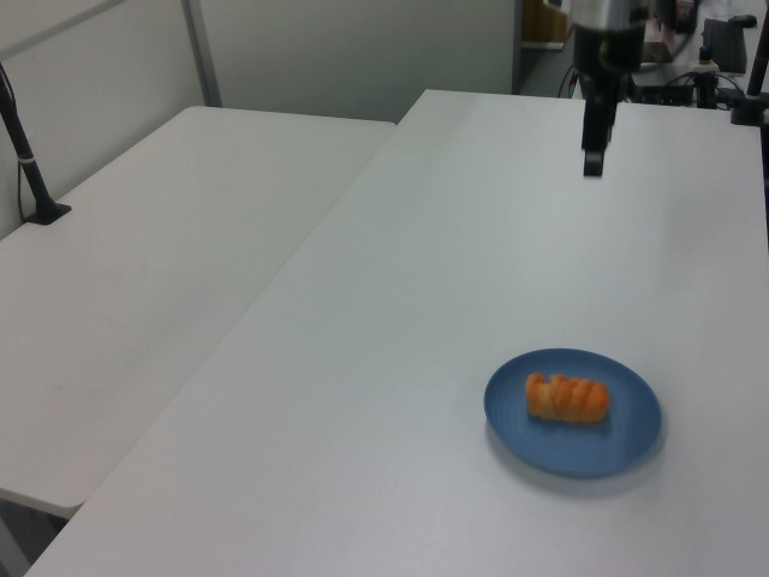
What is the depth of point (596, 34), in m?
0.806
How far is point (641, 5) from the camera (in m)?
0.757
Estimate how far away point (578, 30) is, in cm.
81.3
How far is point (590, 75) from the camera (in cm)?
81.2
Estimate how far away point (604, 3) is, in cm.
75.5
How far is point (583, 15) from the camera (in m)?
0.777
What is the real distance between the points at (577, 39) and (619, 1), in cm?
6.7
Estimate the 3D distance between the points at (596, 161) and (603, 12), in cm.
16.5
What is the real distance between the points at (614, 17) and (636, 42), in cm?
4.6
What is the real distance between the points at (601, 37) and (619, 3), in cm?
4.4
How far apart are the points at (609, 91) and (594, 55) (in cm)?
4.4
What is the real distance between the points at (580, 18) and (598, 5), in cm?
2.6
